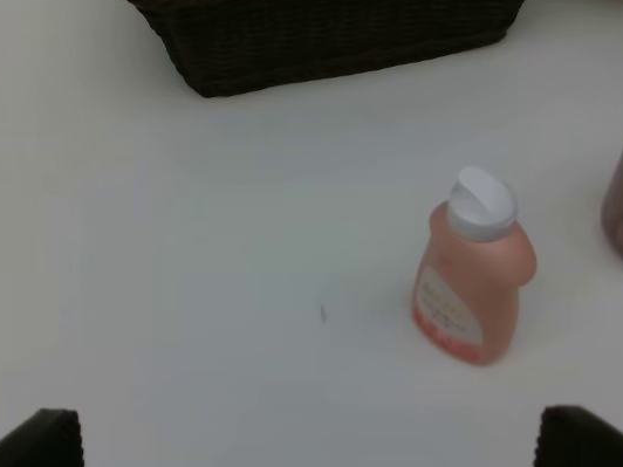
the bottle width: 47mm
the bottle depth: 317mm
